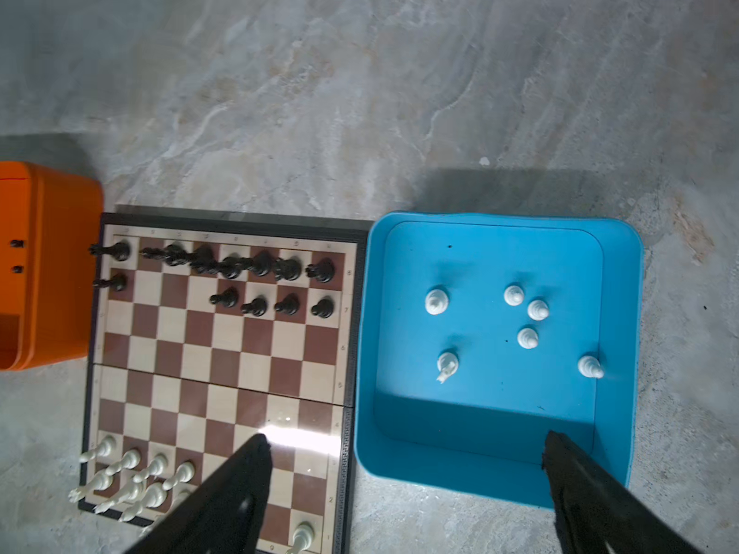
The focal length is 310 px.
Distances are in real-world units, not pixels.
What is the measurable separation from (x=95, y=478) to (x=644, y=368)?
0.511m

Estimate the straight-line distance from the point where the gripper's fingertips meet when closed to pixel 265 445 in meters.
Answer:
0.041

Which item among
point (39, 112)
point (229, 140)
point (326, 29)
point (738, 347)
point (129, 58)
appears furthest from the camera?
point (39, 112)

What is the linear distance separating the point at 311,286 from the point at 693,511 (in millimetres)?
349

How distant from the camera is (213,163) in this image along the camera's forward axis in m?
0.339

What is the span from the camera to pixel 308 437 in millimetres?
288

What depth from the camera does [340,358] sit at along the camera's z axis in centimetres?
28.0

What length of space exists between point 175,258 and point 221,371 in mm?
105

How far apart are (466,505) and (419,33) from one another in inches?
15.61

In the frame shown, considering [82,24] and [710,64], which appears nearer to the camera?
[710,64]

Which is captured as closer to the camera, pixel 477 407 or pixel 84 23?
pixel 477 407

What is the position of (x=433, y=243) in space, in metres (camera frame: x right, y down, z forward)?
(0.058, -0.027, 0.270)

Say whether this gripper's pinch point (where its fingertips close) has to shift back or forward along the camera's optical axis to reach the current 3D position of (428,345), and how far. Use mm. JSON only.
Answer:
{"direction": "forward", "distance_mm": 177}

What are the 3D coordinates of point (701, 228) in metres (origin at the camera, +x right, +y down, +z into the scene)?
(0.261, -0.036, 0.215)

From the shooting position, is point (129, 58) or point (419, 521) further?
point (129, 58)

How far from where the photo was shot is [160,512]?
33.3 centimetres

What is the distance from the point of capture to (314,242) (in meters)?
0.289

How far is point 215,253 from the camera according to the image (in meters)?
0.318

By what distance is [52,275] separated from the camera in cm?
33.7

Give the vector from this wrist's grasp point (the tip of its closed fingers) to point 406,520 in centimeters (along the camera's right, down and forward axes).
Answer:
(2.4, 15.4, 18.4)

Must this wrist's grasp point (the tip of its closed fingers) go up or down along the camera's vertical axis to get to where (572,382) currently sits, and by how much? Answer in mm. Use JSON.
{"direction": "down", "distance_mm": 31}

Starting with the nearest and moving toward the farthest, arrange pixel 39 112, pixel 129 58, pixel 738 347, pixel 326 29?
pixel 738 347 < pixel 326 29 < pixel 129 58 < pixel 39 112

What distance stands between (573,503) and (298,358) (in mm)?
246

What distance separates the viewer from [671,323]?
0.723 feet

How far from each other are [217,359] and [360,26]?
325mm

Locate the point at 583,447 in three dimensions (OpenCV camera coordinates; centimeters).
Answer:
(17.3, 12.8, 23.4)

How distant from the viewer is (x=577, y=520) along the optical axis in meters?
0.074
